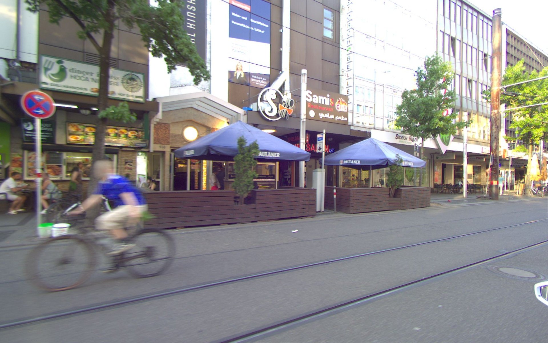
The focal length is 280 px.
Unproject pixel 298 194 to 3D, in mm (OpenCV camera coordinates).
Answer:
(792, 710, 9942)

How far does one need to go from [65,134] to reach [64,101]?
5.46 ft

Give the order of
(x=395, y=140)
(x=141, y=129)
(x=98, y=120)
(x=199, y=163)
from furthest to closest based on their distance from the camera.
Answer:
(x=395, y=140), (x=199, y=163), (x=141, y=129), (x=98, y=120)

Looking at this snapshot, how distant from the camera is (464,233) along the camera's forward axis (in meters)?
7.74

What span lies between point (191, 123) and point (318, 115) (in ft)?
19.9

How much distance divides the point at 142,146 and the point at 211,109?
3304 mm

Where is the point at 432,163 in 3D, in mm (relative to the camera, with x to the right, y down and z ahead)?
(13268, -831, 23884)

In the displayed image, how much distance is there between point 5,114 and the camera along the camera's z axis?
28.9 ft

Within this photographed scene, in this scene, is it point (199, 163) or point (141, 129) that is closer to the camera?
point (141, 129)

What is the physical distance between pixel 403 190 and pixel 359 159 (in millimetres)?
2471

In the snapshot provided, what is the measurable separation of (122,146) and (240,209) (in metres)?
6.33

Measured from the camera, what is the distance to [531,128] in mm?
22373

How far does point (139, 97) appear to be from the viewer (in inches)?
379

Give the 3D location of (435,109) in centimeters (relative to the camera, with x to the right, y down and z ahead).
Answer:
(834, -322, 1473)

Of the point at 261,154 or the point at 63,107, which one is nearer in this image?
the point at 261,154

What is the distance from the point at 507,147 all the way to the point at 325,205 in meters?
28.2

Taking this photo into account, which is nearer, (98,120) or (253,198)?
(98,120)

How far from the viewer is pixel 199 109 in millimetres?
13154

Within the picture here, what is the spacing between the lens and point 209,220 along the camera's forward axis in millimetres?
8165

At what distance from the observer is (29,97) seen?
6.25 metres

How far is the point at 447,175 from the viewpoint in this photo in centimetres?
2596

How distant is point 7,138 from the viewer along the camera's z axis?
32.1 feet

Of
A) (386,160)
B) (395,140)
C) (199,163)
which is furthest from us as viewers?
(395,140)
